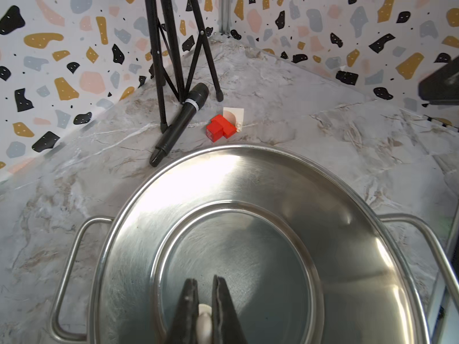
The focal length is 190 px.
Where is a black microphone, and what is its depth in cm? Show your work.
Pixel: (196, 97)
Opposite edges: (151, 165), (205, 85)
Size in the image = √((205 - 151)² + (165 - 85)²) = 97 px
Real size ≈ 22.8 cm
Depth = focal length × real size / size in the image = 190 × 22.8 / 97 = 44.7 cm
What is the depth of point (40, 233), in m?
0.365
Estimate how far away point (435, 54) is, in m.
0.422
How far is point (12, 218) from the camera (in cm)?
38.2
